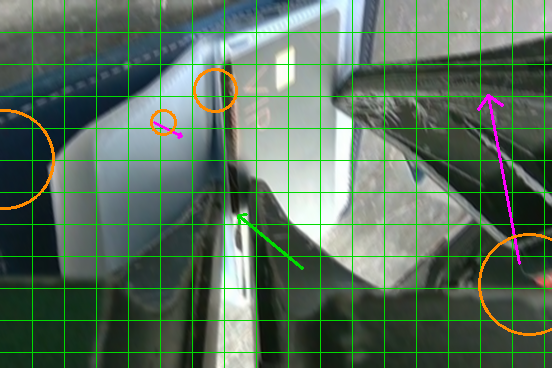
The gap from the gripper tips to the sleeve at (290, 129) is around 1 inch.
